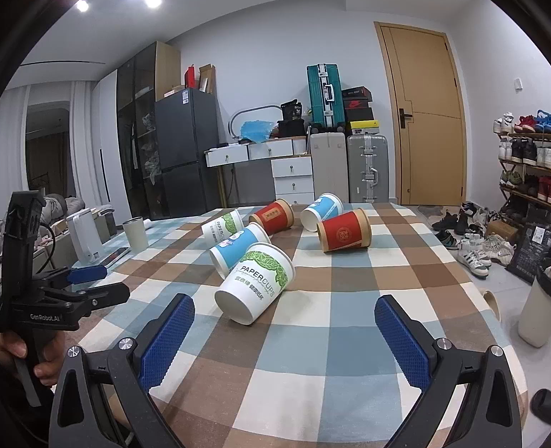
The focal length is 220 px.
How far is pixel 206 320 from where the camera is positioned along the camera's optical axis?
0.787 feet

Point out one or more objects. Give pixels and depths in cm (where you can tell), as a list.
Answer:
- blue rabbit cup (238,248)
- white kettle (83,240)
- beige tumbler (135,232): 70.1 cm

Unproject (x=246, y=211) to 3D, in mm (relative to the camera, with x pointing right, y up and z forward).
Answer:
(-97, 41, 729)

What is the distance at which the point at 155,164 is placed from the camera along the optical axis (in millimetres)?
2460

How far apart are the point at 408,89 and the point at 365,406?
2912 mm

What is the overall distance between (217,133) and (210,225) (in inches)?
93.96

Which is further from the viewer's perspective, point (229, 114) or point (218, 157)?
point (229, 114)

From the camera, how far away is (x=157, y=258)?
0.440 meters

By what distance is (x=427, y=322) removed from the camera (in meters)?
0.180

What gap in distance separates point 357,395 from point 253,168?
8.334 feet

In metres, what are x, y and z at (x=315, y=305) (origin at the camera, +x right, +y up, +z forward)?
(0.048, -0.098, 0.248)

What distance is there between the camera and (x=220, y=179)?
249.7cm

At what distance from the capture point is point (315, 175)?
1.891 meters

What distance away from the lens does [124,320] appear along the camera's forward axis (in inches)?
9.35

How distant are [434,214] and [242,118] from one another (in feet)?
7.921

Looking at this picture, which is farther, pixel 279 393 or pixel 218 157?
pixel 218 157

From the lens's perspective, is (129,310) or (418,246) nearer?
(129,310)

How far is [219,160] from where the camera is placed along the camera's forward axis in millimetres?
2068
